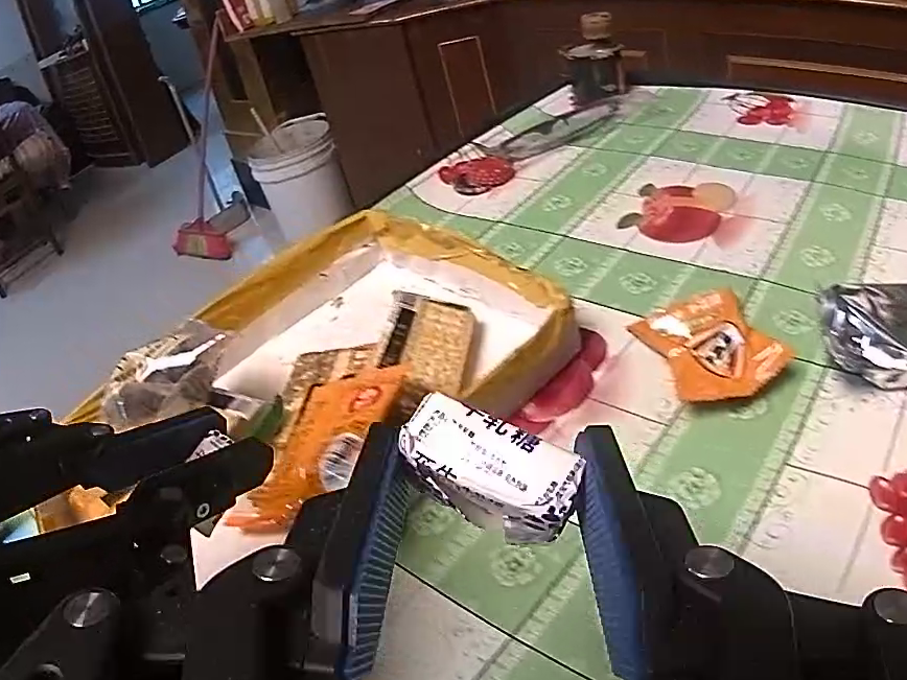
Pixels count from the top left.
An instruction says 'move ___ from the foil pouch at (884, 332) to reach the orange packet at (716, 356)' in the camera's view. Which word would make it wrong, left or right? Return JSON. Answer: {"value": "right"}
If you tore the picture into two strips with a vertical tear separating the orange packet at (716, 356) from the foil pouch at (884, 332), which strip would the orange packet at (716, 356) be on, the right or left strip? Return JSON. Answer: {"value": "left"}
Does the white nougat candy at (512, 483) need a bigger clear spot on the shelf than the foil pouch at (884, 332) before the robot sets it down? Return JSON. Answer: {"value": "no"}
